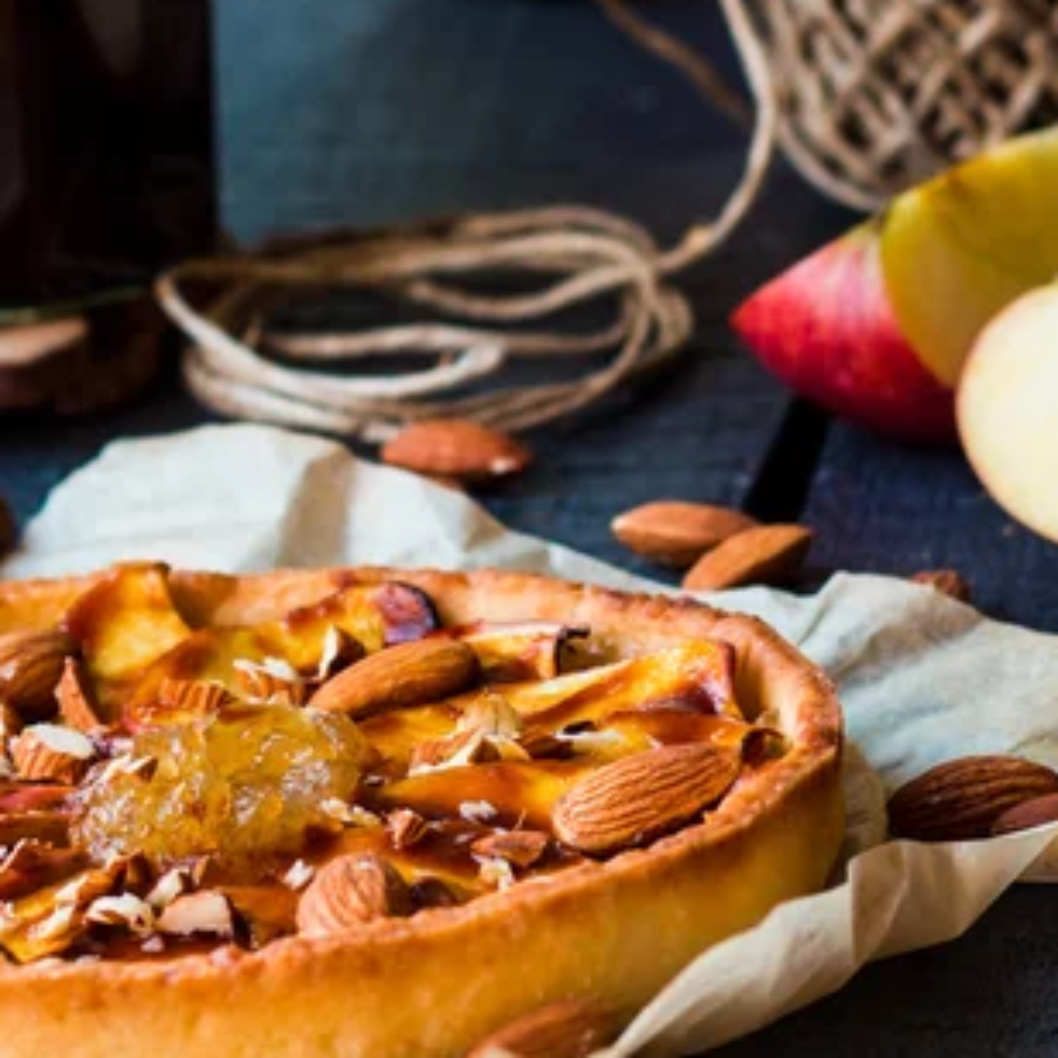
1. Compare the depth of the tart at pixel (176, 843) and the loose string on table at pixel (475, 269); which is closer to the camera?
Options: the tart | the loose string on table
the tart
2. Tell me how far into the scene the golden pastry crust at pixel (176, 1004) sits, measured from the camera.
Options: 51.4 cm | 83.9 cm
51.4 cm
